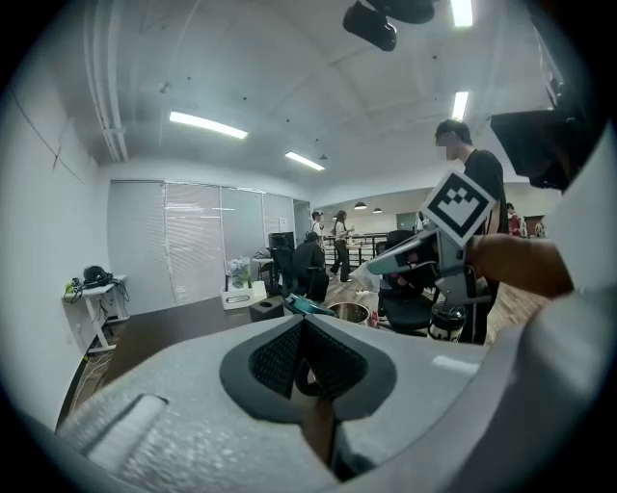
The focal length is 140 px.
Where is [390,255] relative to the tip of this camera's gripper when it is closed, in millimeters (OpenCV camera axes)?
(113, -38, 76)

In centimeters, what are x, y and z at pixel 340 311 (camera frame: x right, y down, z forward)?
(8.7, 16.3, 32.8)

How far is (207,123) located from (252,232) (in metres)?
2.415

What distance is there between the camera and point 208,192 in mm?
2630

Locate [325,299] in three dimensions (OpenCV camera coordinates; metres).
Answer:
(0.362, 0.973, 2.433)

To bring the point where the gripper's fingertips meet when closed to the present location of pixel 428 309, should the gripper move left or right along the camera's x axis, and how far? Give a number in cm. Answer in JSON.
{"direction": "right", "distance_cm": 106.1}

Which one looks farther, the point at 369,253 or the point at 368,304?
the point at 369,253

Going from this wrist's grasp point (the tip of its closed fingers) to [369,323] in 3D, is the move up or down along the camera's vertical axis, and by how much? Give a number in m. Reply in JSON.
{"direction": "down", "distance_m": 0.107}

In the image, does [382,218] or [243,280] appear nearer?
[243,280]

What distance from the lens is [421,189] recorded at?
301.7 cm

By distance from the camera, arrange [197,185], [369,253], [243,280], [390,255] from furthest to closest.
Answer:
[369,253], [197,185], [243,280], [390,255]

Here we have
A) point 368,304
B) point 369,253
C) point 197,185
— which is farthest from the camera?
point 369,253

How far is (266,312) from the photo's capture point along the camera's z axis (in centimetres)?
56.6

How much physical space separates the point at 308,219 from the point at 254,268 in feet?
8.860

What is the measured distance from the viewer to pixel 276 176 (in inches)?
156.32

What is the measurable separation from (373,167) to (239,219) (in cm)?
382.3

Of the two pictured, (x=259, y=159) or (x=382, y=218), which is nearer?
(x=259, y=159)

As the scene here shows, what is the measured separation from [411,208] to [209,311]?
502.9 centimetres

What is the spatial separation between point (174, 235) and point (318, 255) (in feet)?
8.508

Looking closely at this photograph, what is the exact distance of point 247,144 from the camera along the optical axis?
3039mm

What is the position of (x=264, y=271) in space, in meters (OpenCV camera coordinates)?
(-0.950, 0.635, 3.361)

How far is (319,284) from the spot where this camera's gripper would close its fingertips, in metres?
1.982

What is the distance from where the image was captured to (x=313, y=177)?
4.881 meters

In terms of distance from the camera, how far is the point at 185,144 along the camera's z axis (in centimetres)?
208.5

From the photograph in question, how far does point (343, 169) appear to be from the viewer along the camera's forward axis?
4.157 m

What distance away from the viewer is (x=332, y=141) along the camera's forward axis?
3513mm

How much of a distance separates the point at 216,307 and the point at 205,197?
9.004 feet
